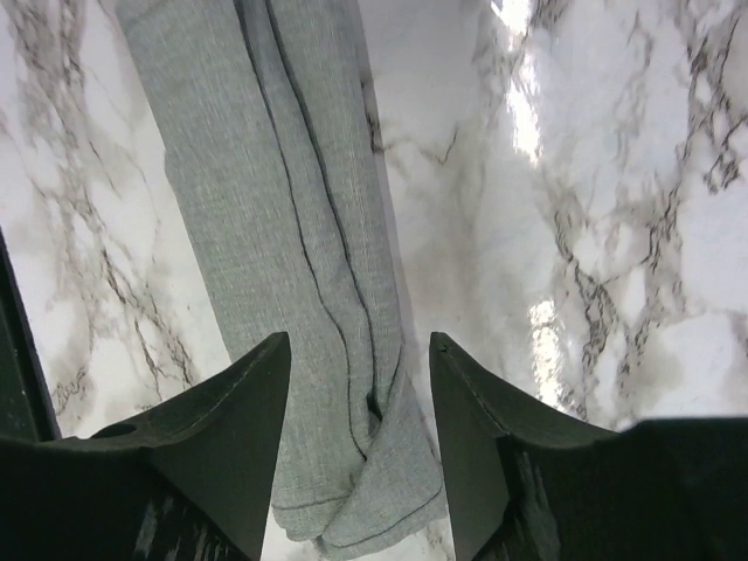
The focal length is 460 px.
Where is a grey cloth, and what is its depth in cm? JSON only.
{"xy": [250, 82], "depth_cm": 18.2}
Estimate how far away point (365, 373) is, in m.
0.199
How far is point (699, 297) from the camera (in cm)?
18.1
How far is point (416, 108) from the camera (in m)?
0.191
